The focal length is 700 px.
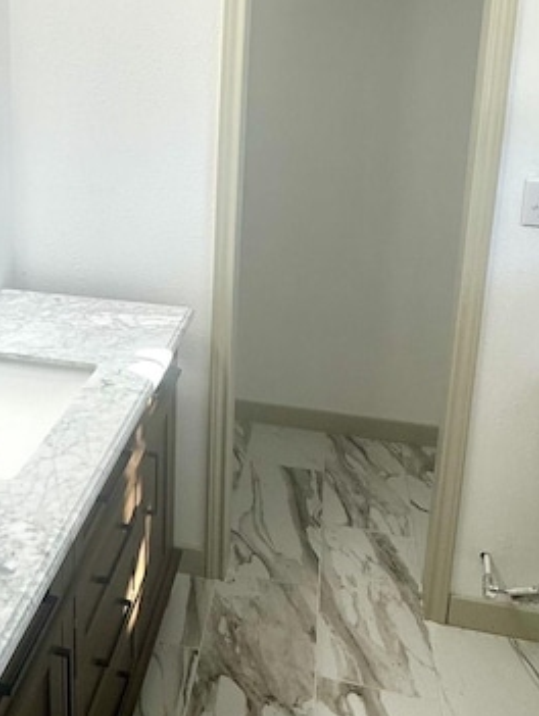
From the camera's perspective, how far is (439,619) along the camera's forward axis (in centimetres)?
235

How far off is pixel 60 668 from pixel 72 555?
17 centimetres

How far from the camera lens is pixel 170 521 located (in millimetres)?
2164

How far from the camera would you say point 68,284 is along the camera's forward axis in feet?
6.67

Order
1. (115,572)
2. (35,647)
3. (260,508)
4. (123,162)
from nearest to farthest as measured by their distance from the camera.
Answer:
(35,647)
(115,572)
(123,162)
(260,508)

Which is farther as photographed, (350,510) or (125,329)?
(350,510)

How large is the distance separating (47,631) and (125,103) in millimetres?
1285

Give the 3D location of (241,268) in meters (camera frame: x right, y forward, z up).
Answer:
(-0.13, 3.00, 0.41)

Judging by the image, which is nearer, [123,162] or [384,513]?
[123,162]

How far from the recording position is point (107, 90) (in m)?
1.79

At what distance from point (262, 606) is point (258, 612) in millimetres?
28

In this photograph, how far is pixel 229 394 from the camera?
2129 millimetres

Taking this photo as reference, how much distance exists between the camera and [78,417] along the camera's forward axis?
136cm

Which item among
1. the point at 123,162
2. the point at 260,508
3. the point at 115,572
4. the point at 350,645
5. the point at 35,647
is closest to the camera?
the point at 35,647

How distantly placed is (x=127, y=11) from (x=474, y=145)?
3.22 ft

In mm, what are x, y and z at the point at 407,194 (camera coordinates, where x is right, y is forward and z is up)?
(536, 2797, 669)

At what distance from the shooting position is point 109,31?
1.72 m

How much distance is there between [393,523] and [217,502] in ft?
2.43

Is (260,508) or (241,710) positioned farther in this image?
(260,508)

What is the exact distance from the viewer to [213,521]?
2.31 metres

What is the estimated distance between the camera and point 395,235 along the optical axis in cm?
287

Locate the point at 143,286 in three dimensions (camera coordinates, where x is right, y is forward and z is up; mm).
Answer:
(-371, 2011, 218)

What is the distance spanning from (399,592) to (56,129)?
5.68 feet
